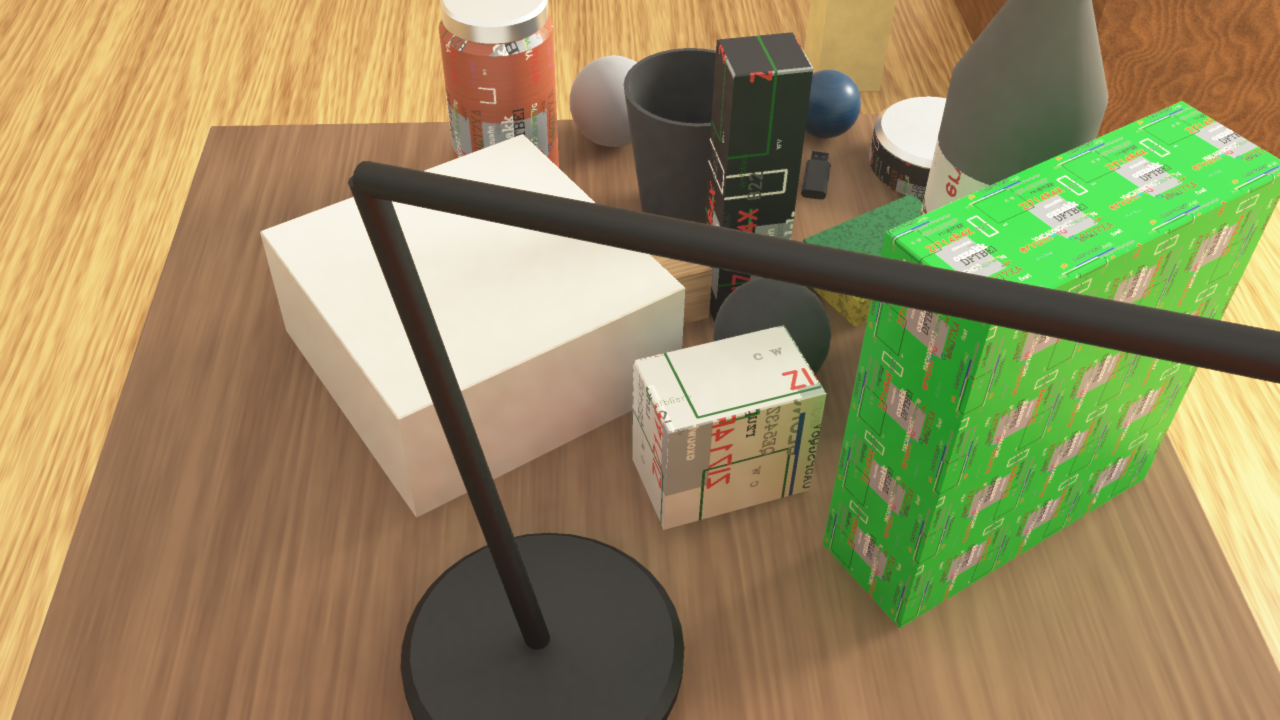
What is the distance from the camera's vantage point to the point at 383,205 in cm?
42.1

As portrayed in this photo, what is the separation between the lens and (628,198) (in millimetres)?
839

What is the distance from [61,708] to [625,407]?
0.319 meters

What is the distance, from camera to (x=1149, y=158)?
0.523 m

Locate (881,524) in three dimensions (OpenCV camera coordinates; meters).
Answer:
(0.114, 0.078, 0.577)

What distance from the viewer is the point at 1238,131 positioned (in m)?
1.940

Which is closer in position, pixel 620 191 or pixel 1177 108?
pixel 1177 108

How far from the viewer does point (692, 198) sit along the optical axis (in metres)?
0.774

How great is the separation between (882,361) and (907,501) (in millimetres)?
70

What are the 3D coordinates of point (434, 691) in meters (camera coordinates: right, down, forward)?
(-0.093, 0.150, 0.553)

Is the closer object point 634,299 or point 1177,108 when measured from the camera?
point 1177,108

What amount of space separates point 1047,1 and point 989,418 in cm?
19.9

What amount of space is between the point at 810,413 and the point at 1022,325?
0.305 meters

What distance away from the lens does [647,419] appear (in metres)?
0.620

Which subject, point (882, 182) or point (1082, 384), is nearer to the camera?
point (1082, 384)

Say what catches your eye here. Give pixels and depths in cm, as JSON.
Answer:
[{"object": "plug", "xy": [816, 176], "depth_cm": 84.7}]

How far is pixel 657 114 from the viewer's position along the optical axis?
80.5cm

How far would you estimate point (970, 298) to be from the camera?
31.4 centimetres
